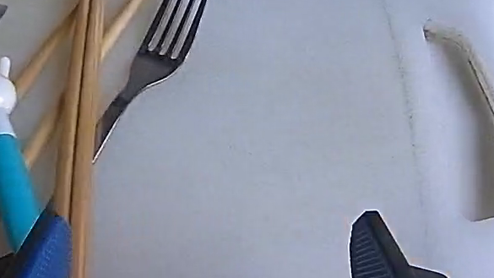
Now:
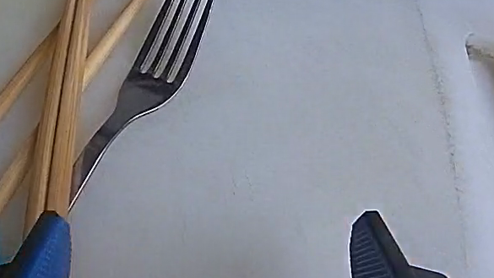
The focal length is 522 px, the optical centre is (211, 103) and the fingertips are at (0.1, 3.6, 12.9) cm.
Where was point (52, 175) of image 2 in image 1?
[79, 134]
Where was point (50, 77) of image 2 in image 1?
[72, 52]
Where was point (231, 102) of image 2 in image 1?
[226, 75]
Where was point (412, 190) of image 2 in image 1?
[379, 150]
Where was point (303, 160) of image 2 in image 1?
[289, 124]
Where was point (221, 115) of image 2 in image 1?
[218, 86]
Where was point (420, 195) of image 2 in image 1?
[385, 153]
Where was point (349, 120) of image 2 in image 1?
[326, 92]
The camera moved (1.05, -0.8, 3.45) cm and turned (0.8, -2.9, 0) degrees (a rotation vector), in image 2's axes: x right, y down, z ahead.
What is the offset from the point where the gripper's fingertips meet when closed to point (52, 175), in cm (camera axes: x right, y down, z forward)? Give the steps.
Same point in image 1: (79, 134)
Lens distortion: small
With the camera's turn undone = (79, 134) rotated by (-0.8, 2.9, 0) degrees = (107, 141)
Shift in x = 107 − 52 = 55 px
Pixels from centre = 107 − 211 = -104 px
Depth = (focal length × move right − pixels from centre × move ahead) ÷ shift = (522 × 1.05 − (-104) × 3.45) ÷ 55 = (548.1 − (-358.8)) ÷ 55 = 906.9 ÷ 55 = 16.5 cm
Right of the camera ≈ -5.2 cm
Down from the camera ≈ 2.4 cm
From the fingertips = (right, down, depth) − fingertips = (-5.2, 2.4, 16.5) − (0.1, 3.6, 12.9) = (-5.3, -1.2, 3.6) cm
If I closed now, would that point be between the fingertips? no
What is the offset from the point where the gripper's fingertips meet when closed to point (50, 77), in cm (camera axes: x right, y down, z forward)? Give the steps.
Same point in image 1: (72, 52)
Lens distortion: small
With the camera's turn undone = (72, 52) rotated by (-0.8, 2.9, 0) degrees = (100, 60)
Shift in x = 100 − 50 = 50 px
Pixels from centre = 100 − 211 = -111 px
Depth = (focal length × move right − pixels from centre × move ahead) ÷ shift = (522 × 1.05 − (-111) × 3.45) ÷ 50 = (548.1 − (-382.95)) ÷ 50 = 931.05 ÷ 50 = 18.6 cm
Right of the camera ≈ -6.0 cm
Down from the camera ≈ -1.0 cm
From the fingertips = (right, down, depth) − fingertips = (-6.0, -1.0, 18.6) − (0.1, 3.6, 12.9) = (-6.1, -4.6, 5.7) cm
If I closed now, would that point be between the fingertips? no
